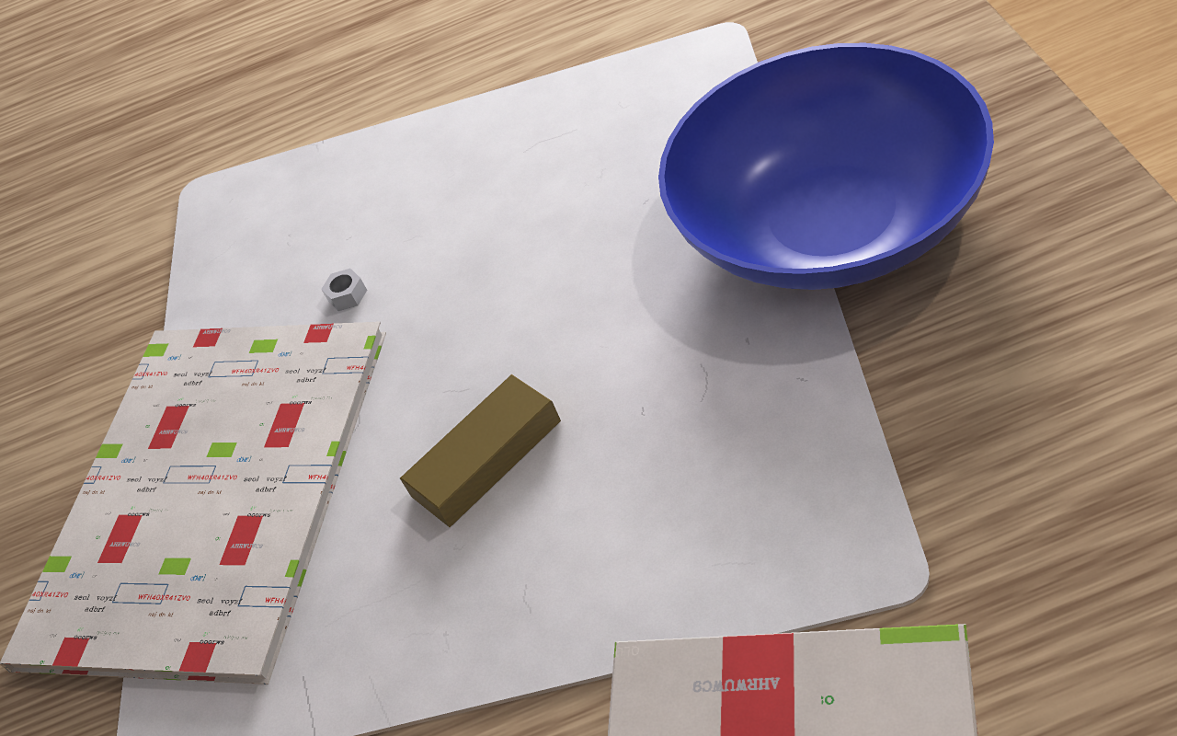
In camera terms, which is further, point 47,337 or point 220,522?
point 47,337

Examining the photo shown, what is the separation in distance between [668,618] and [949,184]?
0.834 feet

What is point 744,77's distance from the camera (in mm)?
708

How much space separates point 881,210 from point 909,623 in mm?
223

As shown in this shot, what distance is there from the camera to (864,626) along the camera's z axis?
54.7cm

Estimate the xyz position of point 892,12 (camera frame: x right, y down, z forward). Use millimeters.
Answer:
(171, -200, 780)

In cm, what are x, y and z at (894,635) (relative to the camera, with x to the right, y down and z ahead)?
(10.0, 8.7, 45.1)

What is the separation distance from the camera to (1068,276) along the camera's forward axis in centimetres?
63.0

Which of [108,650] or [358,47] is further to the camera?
[358,47]

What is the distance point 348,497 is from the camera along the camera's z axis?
65.3 centimetres

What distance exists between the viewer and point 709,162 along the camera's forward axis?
2.312 ft

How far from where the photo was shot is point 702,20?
82.0cm

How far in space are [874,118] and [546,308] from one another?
0.193 metres

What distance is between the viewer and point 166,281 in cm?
79.5

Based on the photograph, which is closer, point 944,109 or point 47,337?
point 944,109

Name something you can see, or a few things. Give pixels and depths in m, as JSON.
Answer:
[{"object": "nut", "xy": [342, 283], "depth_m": 0.744}, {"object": "book", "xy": [201, 507], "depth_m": 0.661}]

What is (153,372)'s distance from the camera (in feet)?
2.398

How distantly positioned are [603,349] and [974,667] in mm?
236
